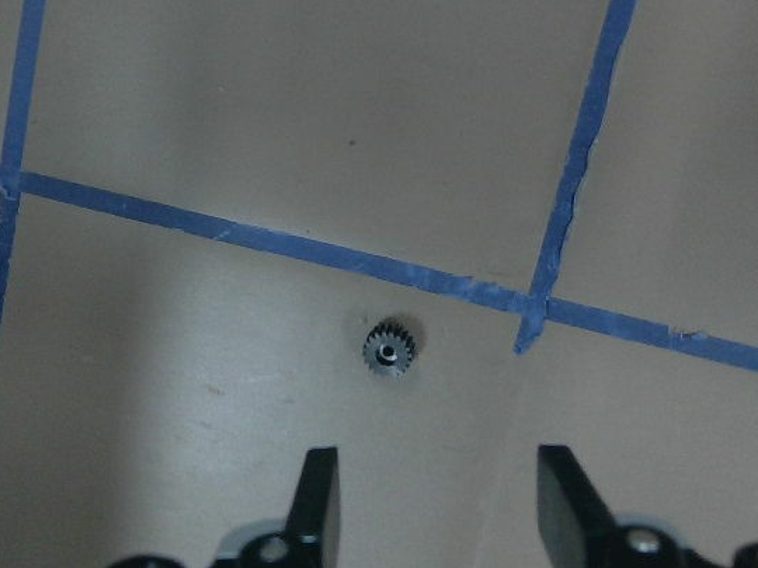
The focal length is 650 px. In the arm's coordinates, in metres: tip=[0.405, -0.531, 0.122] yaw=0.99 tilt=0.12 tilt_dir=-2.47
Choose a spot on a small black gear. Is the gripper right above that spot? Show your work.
Small black gear: at (390, 347)
Where the gripper would land: (449, 366)
Error right in the image ≈ -0.026 m
Error up in the image ≈ 0.009 m
Image right, in the arm's axes = (cos(yaw), sin(yaw)) = (cos(0.99), sin(0.99)) = (0.549, 0.836)
Image up, in the arm's axes = (-sin(yaw), cos(yaw)) = (-0.836, 0.549)
Move = error right × image right + error up × image up = -0.026 × (0.549, 0.836) + 0.009 × (-0.836, 0.549) = (-0.022, -0.017) m
New position = tip + move = (0.405, -0.531) + (-0.022, -0.017) = (0.383, -0.548) m
Distance to move = √((-0.022)² + (-0.017)²) = 0.028 m
Lined up (within 0.02 m)? 0.028 ≥ 0.02, so no
